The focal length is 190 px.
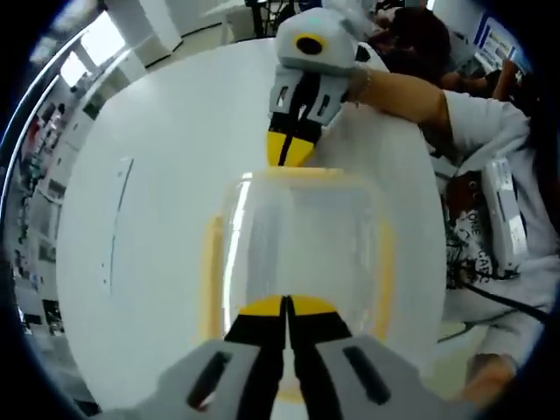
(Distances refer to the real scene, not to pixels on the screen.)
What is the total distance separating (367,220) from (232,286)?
0.590 ft

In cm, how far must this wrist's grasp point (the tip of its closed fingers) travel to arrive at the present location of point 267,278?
8.3

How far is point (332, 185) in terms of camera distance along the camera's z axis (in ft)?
0.735

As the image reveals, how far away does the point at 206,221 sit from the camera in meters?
0.227

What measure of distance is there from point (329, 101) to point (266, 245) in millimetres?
172

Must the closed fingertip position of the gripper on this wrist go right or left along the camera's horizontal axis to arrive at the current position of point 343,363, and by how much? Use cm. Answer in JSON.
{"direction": "right", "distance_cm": 2.2}

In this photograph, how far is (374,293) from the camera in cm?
18.2

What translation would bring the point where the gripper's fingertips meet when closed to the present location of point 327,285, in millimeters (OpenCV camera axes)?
(52, 35, 67)

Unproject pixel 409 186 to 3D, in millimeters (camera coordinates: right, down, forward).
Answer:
(176, -32, 214)

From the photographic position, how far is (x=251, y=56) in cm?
34.4

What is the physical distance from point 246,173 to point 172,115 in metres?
0.247

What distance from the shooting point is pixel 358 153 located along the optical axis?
0.234m

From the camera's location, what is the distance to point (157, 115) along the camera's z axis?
1.036 feet

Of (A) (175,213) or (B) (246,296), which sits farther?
(A) (175,213)

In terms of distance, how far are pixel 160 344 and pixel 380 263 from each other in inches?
13.39

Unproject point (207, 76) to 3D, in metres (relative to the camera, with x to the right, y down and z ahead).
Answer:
(-0.185, -0.324, 0.334)

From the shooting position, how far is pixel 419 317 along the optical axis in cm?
16.1

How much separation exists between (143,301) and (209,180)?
0.742 feet

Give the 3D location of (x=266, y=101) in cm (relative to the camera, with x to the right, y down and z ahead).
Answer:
(-3.0, -18.8, 28.0)

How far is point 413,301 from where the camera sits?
0.170 meters

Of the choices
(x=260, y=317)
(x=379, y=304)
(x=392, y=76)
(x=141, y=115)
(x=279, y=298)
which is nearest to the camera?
(x=260, y=317)

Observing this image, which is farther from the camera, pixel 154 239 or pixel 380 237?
pixel 154 239

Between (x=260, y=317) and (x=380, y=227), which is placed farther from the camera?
(x=380, y=227)

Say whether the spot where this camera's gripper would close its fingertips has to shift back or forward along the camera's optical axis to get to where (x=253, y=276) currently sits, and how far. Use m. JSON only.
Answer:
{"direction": "forward", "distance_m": 0.078}

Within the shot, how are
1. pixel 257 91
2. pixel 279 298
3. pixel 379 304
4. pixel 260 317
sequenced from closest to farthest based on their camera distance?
pixel 260 317 → pixel 279 298 → pixel 379 304 → pixel 257 91

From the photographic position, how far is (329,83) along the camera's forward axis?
15.2cm

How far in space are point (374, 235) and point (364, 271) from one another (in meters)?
0.045
